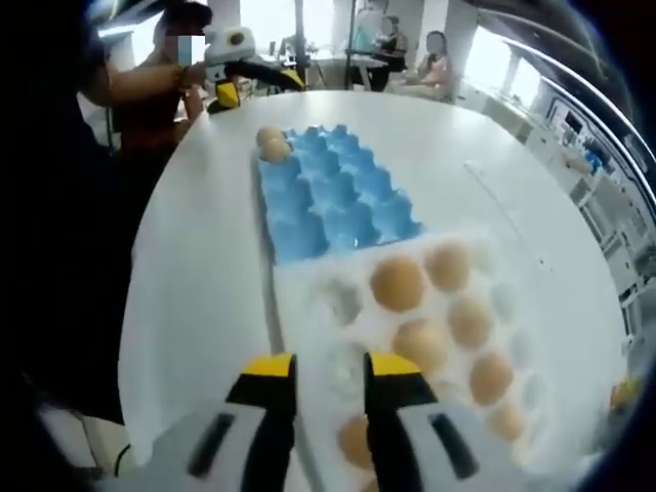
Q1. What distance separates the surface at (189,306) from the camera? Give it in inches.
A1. 6.6 in.

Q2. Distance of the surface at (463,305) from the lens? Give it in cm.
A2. 14.1 cm.

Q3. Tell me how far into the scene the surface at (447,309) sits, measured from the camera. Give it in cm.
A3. 14.6 cm.

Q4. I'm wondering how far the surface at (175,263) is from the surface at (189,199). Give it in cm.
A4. 10.6 cm.

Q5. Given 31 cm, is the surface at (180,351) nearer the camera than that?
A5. Yep.

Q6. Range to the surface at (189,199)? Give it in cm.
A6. 24.6 cm.

